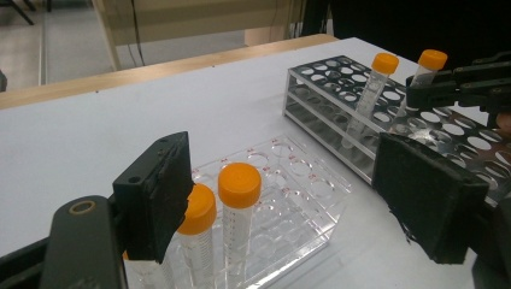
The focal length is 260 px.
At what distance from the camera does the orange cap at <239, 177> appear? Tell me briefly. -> The orange cap at <239, 177> sits about 12.5 centimeters away.
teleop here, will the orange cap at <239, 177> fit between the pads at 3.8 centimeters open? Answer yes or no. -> Yes
